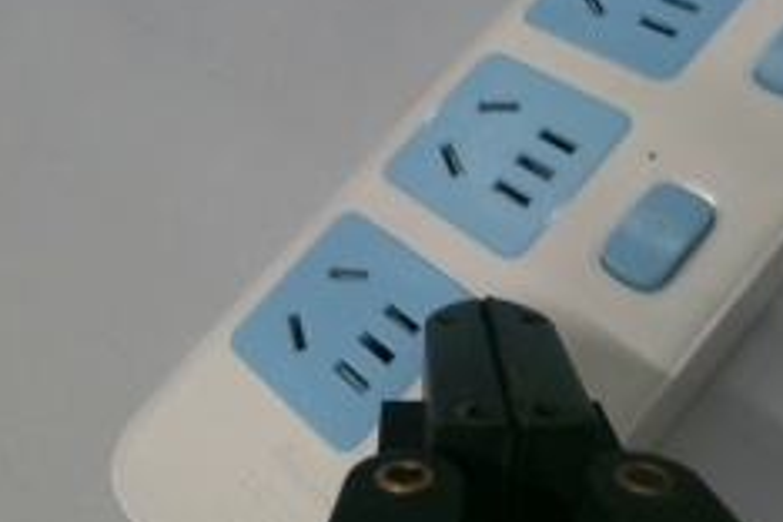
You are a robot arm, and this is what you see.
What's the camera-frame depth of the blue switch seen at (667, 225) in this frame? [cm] 11.5 cm
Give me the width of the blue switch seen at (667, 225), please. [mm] 12 mm
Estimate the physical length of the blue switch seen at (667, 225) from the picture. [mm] 18 mm
